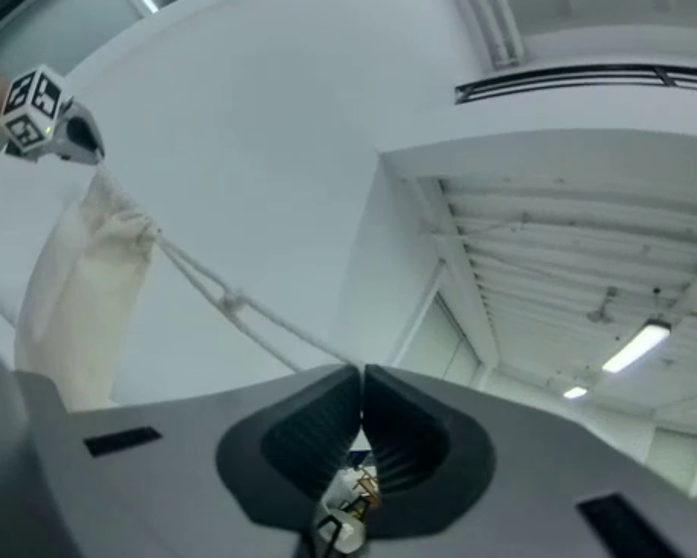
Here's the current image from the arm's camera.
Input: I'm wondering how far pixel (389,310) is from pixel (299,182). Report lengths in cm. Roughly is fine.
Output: I'd say 106 centimeters.
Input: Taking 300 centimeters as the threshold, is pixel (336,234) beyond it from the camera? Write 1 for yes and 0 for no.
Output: 0
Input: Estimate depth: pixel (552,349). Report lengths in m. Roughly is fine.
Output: Approximately 2.61 meters.
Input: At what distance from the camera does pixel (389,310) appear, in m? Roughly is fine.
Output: Its depth is about 1.63 meters.
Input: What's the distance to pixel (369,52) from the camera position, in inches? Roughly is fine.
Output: 38 inches or so.
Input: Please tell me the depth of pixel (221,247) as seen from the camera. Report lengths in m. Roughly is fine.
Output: Roughly 0.84 meters from the viewpoint.
